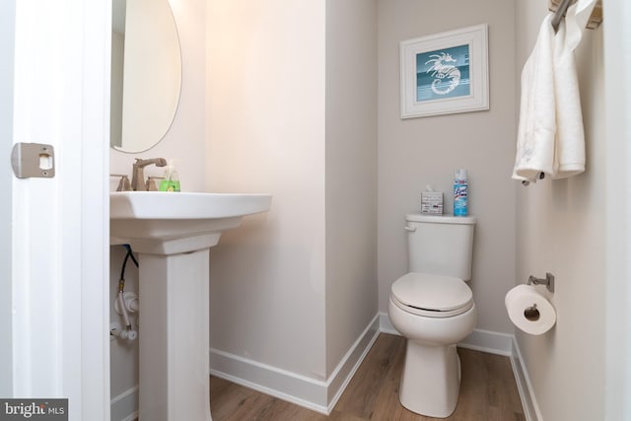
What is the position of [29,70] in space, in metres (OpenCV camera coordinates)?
(-0.46, -0.22, 0.46)

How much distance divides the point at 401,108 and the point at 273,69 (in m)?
0.91

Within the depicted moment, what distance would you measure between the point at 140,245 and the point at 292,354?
2.54ft

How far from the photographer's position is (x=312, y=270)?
121 centimetres

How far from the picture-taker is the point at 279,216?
1.29 metres

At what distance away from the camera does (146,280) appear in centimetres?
93

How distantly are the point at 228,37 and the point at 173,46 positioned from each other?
0.86ft

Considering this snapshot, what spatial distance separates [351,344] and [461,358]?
2.10 feet

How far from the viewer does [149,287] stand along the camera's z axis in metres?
0.93

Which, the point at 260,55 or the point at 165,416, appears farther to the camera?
the point at 260,55

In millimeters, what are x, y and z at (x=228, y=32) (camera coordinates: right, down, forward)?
(-428, -875, 1415)

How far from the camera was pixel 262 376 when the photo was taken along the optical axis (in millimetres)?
1322

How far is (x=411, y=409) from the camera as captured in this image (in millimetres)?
1191

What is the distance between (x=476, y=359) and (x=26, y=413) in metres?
1.80

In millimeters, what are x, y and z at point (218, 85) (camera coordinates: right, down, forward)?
(-491, -633, 1460)

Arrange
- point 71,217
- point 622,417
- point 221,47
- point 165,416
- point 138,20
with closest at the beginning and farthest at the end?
point 622,417, point 71,217, point 165,416, point 138,20, point 221,47

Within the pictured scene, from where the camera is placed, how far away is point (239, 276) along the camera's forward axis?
138cm

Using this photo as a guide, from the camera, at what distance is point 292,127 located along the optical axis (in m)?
1.25

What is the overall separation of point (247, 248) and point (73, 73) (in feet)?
3.13

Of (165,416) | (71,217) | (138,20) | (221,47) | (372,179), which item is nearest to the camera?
(71,217)

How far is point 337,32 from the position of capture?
4.23 ft

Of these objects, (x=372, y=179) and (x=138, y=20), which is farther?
(x=372, y=179)
